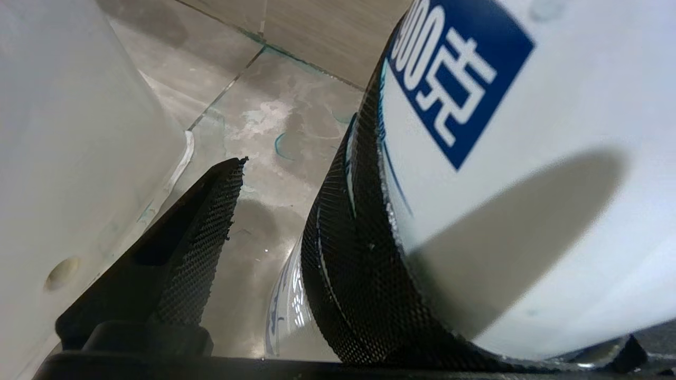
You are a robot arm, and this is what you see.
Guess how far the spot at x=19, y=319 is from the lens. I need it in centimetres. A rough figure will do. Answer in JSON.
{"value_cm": 16}
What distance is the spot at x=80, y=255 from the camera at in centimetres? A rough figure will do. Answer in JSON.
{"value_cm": 18}
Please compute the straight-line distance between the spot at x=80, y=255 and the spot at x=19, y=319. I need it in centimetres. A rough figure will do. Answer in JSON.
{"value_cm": 4}
